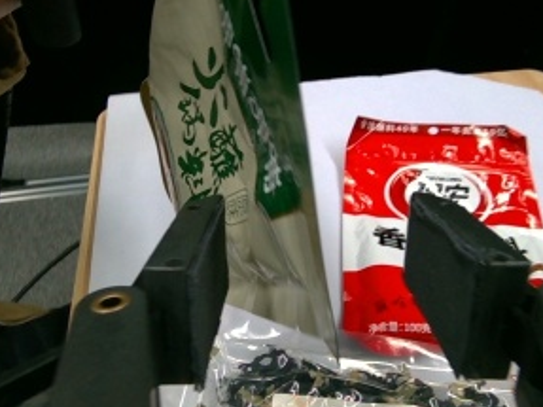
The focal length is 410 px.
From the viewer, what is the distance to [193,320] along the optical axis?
7.3 centimetres

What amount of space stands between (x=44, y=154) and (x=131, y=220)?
1.185 m

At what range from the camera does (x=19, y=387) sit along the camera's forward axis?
6.4 cm

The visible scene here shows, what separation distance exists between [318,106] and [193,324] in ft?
1.325

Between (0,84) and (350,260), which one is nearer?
(0,84)

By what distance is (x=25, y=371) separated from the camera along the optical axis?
2.56 inches

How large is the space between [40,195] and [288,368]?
1.278 metres

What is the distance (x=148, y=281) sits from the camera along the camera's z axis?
7.2 cm

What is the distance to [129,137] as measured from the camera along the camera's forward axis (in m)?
0.406

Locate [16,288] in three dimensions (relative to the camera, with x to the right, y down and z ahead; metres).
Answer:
(-0.650, 0.217, 1.066)

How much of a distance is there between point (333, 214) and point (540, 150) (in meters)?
0.240

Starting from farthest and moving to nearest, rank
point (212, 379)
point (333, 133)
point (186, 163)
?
point (333, 133) > point (212, 379) > point (186, 163)

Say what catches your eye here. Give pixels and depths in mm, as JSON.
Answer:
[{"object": "red packet", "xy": [379, 288], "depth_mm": 270}]

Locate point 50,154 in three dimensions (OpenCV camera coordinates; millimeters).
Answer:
(-708, -158, 1331)

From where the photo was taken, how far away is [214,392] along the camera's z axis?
22.4 centimetres

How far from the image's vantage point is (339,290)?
0.285 metres

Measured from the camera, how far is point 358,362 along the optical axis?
23.5 cm

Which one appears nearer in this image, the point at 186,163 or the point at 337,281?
the point at 186,163
